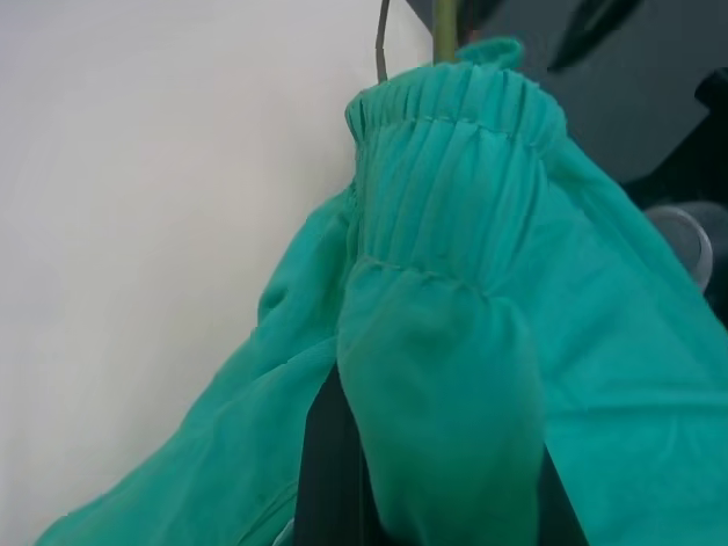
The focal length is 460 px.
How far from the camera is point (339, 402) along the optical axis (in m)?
0.065

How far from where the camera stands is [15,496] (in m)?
0.173

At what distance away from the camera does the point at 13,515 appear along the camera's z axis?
0.555 feet

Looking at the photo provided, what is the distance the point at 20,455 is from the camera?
18.2 cm

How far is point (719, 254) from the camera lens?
32.2 cm

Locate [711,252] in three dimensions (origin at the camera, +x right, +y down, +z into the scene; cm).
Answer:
(24.7, -1.5, 32.1)

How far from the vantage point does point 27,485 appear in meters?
0.175

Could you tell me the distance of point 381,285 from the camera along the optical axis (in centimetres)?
6.9

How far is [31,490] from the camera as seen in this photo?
17.3 centimetres

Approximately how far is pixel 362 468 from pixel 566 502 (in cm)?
2.7

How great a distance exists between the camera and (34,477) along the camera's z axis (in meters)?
0.176

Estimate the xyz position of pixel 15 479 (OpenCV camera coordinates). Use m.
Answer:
(-0.138, 0.082, 0.177)

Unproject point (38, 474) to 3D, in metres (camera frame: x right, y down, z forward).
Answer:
(-0.129, 0.080, 0.177)
